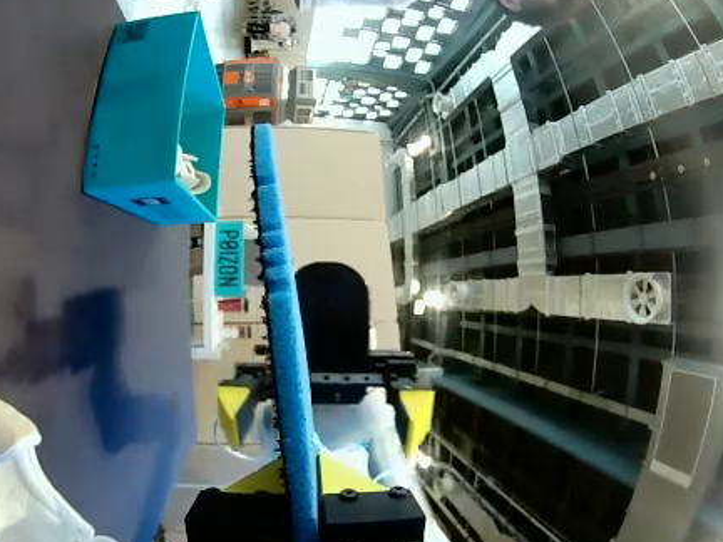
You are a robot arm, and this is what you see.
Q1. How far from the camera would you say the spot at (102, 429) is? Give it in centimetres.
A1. 37 cm

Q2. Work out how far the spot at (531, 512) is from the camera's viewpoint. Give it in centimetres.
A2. 413 cm

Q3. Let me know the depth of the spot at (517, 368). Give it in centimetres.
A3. 542 cm

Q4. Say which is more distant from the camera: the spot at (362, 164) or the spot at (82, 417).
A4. The spot at (362, 164)

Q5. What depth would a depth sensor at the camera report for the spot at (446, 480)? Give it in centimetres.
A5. 607 cm

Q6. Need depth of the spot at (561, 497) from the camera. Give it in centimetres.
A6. 374 cm

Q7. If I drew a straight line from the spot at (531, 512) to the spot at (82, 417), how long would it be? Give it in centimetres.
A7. 603 cm

